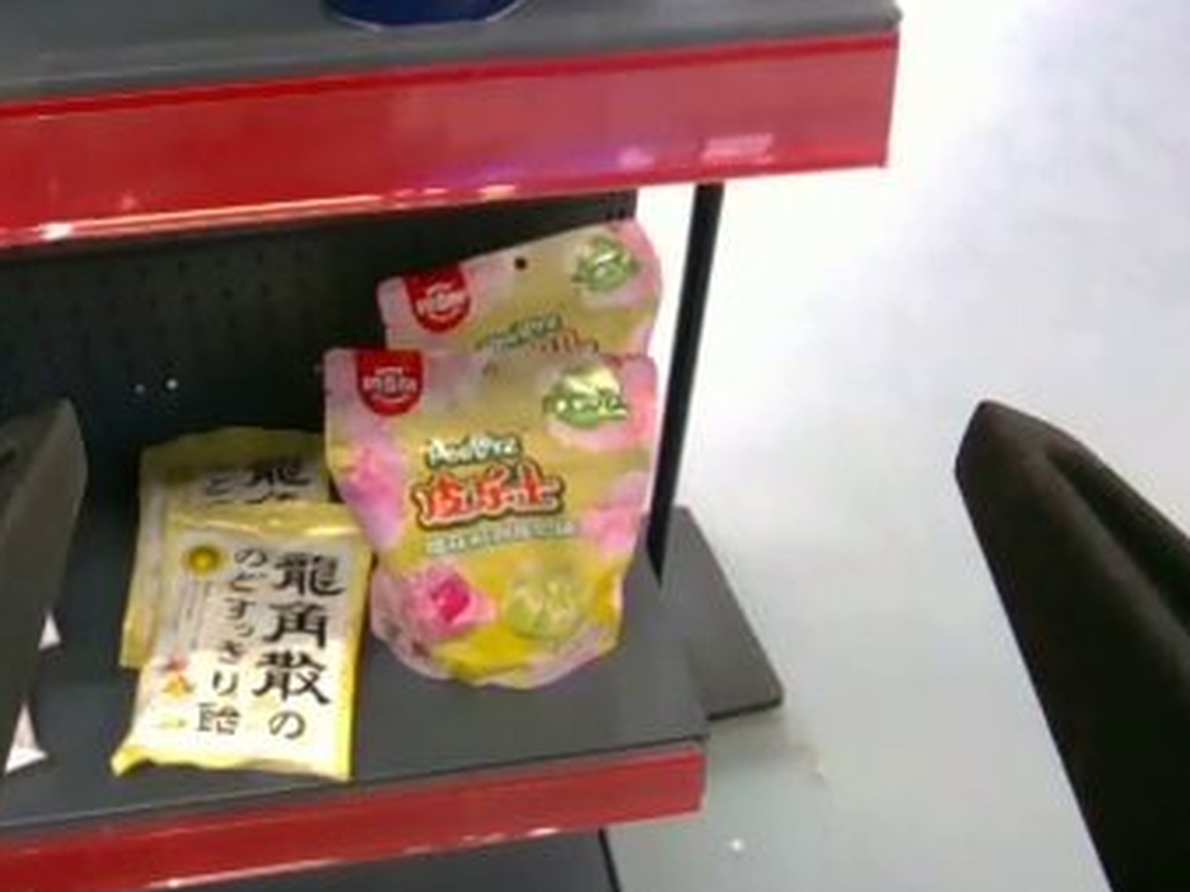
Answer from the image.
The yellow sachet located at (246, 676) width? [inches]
4.7 in
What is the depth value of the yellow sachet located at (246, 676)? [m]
0.672 m
